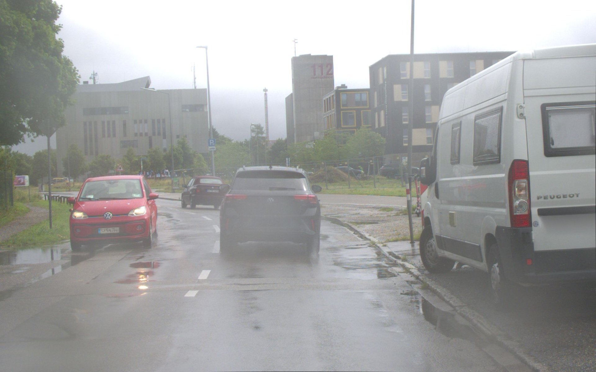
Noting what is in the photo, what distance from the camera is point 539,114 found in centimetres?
944

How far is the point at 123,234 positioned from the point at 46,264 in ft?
12.7

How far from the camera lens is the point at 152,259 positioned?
21.8 metres

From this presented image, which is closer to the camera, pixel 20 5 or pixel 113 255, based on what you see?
pixel 113 255

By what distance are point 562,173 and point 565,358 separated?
195cm

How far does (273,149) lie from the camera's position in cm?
1767

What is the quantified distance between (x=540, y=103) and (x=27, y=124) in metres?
26.7

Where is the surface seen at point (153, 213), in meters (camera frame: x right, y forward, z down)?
(-2.92, 21.73, 0.64)

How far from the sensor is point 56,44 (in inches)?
1343

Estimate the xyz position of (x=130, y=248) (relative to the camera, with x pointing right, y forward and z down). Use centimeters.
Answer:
(-337, 2161, 134)

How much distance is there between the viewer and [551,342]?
8942 millimetres

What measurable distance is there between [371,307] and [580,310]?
7.71 meters

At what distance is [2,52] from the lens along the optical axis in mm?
32090

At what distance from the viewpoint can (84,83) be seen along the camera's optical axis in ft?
118

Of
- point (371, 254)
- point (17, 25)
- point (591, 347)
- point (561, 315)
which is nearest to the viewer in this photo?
point (591, 347)

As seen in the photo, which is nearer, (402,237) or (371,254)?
(371,254)

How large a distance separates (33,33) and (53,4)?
29.6 feet

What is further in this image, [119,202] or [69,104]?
[69,104]

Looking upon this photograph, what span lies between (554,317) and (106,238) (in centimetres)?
1332

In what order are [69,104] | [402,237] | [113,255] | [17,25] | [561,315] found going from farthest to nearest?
[69,104] > [17,25] > [402,237] > [113,255] > [561,315]

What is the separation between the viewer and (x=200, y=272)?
1490 cm

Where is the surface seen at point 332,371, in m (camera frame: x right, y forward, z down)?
(0.27, 7.71, 1.37)

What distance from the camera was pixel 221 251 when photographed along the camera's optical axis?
18148mm
